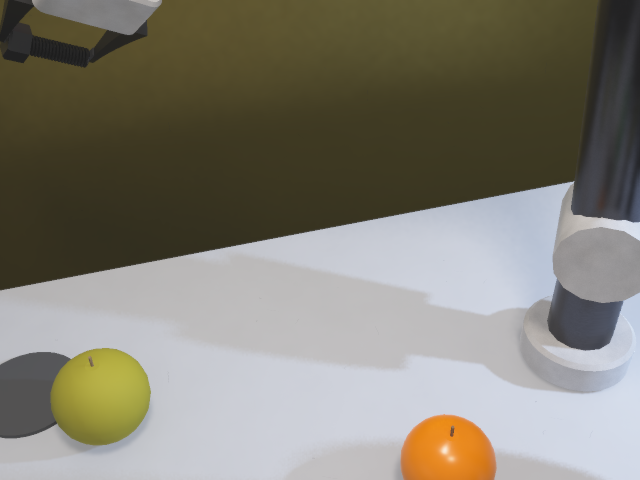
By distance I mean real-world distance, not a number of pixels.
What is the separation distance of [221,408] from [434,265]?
29.1 cm

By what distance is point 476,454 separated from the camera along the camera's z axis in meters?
0.56

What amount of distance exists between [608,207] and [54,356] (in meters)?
0.52

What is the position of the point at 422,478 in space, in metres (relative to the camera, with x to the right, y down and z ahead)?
(0.077, 0.178, 0.562)

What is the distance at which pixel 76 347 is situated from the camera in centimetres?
74.4

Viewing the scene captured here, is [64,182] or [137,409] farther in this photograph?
[64,182]

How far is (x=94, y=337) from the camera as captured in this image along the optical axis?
0.76 m

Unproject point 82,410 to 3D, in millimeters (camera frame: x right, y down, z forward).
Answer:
(-191, 137, 605)

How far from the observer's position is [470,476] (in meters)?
0.56

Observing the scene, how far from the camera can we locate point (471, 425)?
58.3 cm

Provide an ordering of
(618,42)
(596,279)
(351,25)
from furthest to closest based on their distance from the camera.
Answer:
1. (351,25)
2. (596,279)
3. (618,42)

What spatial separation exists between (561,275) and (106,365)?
0.39m

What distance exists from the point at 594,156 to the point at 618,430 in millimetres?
248

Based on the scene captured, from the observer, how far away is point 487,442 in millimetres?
577

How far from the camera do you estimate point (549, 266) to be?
82.6cm

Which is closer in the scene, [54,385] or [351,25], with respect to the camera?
[54,385]

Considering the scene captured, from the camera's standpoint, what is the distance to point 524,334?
0.71 metres
